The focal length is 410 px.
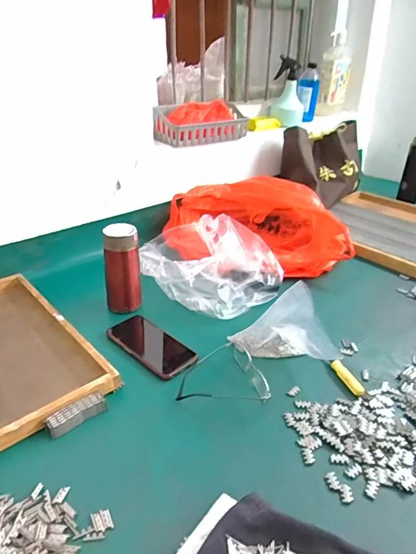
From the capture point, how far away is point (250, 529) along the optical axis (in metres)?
0.42

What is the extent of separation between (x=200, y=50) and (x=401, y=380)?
96.7cm

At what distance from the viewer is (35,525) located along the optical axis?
428 millimetres

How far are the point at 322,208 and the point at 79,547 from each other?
791 millimetres

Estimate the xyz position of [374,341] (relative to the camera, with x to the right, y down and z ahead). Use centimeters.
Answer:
(28.6, 11.1, 71.1)

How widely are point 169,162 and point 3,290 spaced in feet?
1.57

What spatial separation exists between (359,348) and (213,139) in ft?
2.11

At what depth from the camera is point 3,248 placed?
0.85 m

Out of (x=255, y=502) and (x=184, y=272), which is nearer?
(x=255, y=502)

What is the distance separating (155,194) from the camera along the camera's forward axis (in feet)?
3.30

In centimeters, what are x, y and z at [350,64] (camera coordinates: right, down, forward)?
(47.2, -70.4, 136.4)

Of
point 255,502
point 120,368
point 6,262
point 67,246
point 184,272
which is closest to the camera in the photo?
point 255,502

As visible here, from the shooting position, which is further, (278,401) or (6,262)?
(6,262)

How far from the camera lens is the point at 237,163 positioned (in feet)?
3.82

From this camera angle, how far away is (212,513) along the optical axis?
1.458ft

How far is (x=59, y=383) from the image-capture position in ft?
1.99

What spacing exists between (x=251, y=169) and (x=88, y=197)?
49.7 cm

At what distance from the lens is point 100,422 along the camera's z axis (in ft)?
1.82

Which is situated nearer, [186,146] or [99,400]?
[99,400]

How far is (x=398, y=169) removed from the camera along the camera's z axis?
1451mm

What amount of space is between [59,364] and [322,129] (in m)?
1.04

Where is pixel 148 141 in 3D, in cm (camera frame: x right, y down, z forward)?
(-14.0, -31.8, 96.3)

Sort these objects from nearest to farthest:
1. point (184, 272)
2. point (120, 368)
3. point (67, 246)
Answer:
point (120, 368), point (184, 272), point (67, 246)
